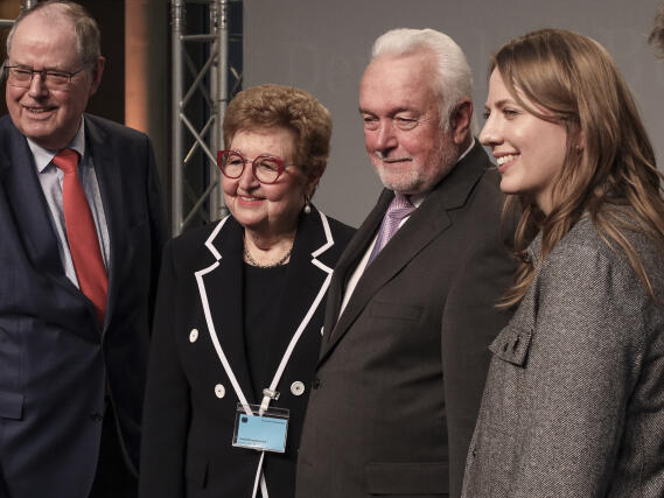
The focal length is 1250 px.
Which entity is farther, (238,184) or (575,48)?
(238,184)

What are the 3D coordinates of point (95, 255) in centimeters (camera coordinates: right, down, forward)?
(-49, 1, 257)

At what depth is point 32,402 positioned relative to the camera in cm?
246

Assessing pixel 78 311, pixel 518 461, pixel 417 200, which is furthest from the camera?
pixel 78 311

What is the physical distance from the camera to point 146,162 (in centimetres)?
278

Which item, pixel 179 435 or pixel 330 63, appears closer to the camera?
pixel 179 435

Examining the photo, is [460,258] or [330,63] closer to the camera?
[460,258]

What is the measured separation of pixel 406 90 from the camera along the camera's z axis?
1990 millimetres

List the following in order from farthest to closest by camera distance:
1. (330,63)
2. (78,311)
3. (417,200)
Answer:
(330,63)
(78,311)
(417,200)

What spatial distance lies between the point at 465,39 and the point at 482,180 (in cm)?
308

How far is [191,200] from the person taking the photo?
10149 mm

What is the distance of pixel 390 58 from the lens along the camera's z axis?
6.59ft

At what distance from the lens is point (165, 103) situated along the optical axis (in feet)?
36.8

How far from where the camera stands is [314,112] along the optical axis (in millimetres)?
2248

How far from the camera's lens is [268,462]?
2194 mm

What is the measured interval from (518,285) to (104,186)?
44.7 inches

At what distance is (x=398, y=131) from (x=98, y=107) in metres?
12.0

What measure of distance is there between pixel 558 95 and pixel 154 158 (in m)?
1.35

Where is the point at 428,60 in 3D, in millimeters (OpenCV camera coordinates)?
(152, -300, 1996)

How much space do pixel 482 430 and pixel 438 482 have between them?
0.77 ft

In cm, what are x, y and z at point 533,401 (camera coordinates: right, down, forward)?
(26, 20, 166)

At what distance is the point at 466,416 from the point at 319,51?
3695mm

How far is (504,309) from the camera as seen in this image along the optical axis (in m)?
1.82
